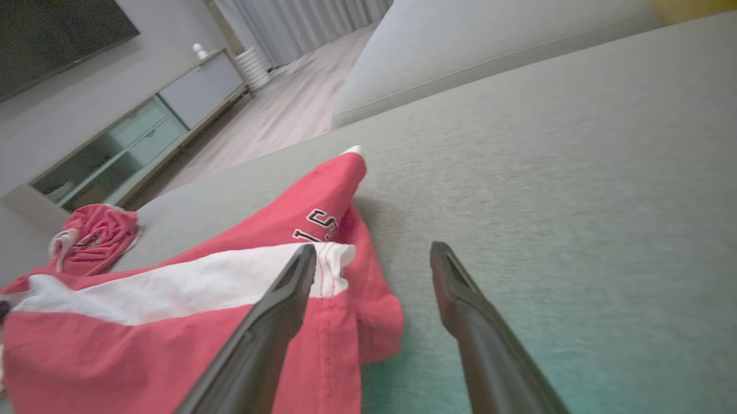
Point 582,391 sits 10.4 centimeters from the camera.
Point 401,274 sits 16.6 centimeters from the camera.
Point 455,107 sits 28.3 centimeters from the camera.
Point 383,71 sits 54.2 centimeters from the camera.
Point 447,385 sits 12.4 centimeters from the camera.
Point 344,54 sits 250.9 centimeters from the camera.
